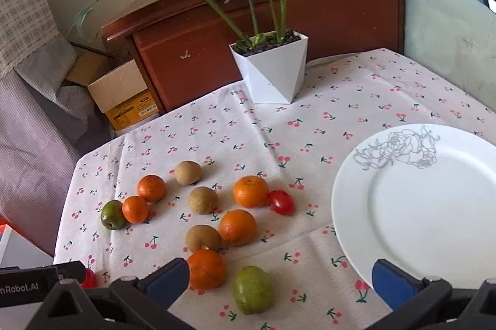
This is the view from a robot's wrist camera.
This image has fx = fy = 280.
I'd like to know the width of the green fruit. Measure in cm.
3.0
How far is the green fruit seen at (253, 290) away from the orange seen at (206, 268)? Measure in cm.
4.0
